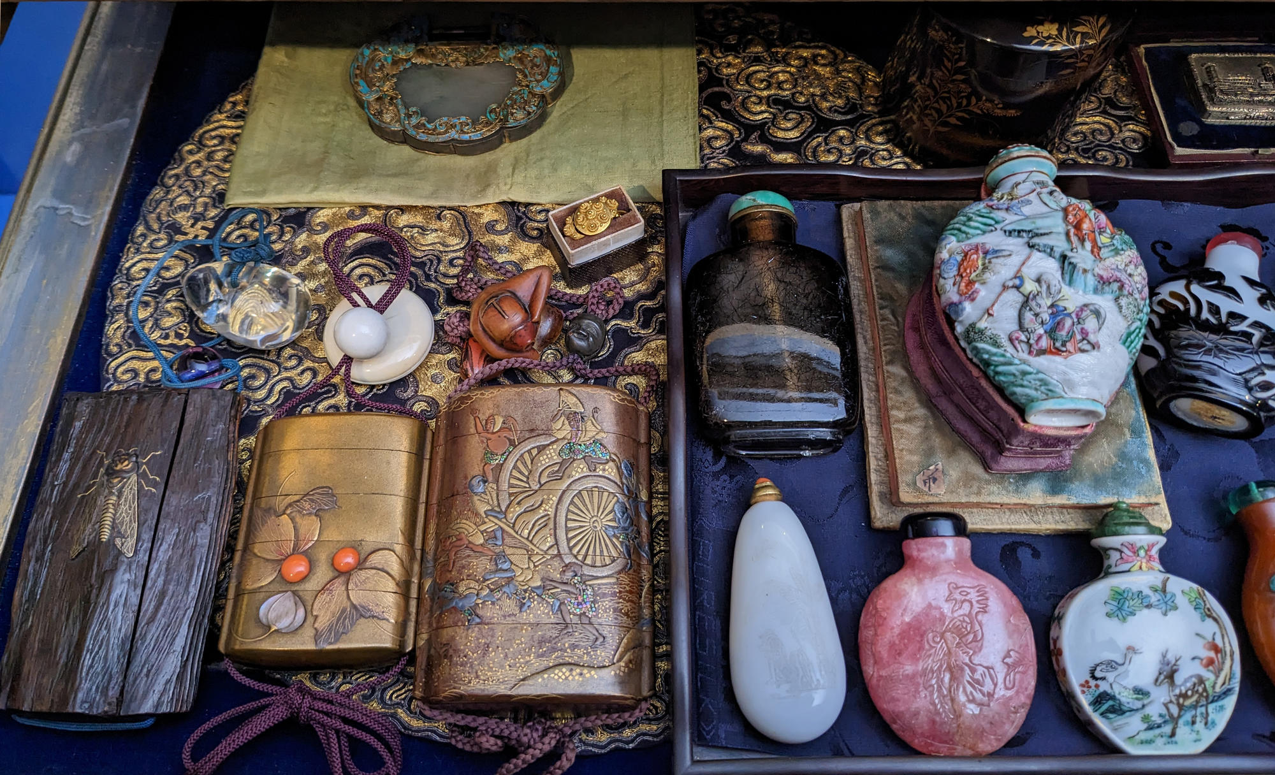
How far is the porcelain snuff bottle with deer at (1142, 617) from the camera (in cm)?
18.9
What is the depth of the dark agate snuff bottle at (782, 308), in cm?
22.0
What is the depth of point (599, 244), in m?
0.26
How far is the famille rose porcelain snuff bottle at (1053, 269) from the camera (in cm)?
19.6
